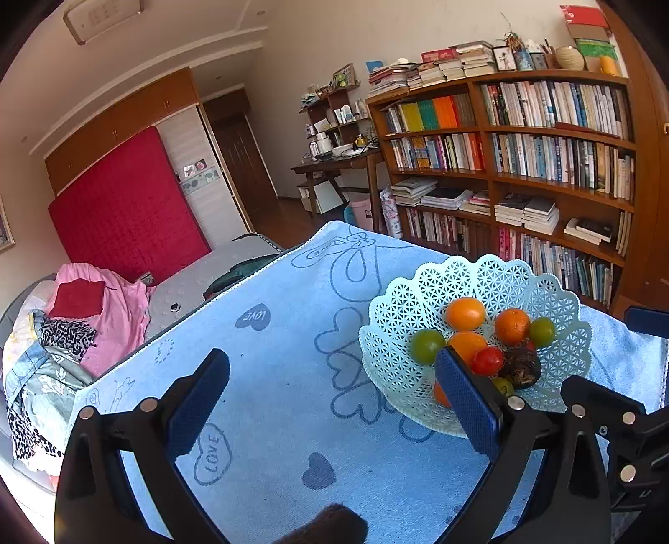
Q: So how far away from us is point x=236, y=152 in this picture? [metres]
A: 4.778 m
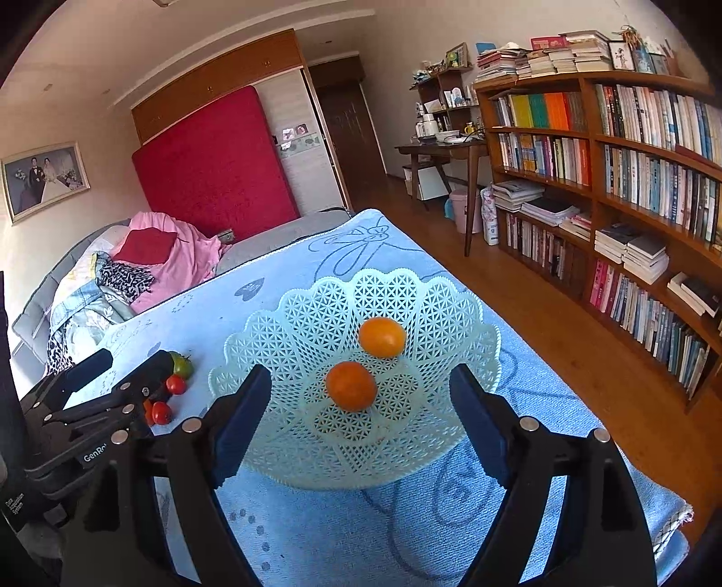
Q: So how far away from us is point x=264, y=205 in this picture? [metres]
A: 2.926 m
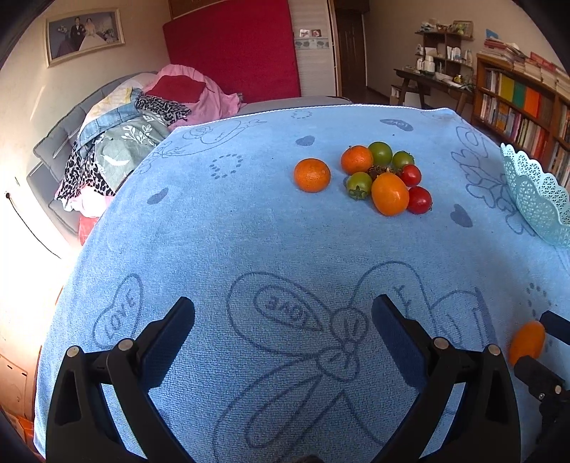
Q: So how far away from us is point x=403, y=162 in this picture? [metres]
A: 0.233 m
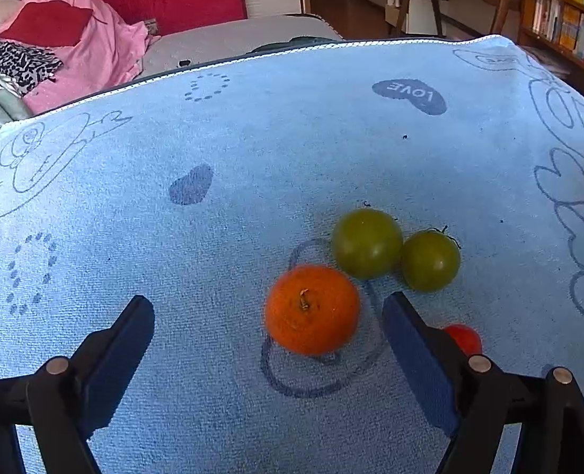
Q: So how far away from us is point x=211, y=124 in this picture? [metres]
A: 0.259 m
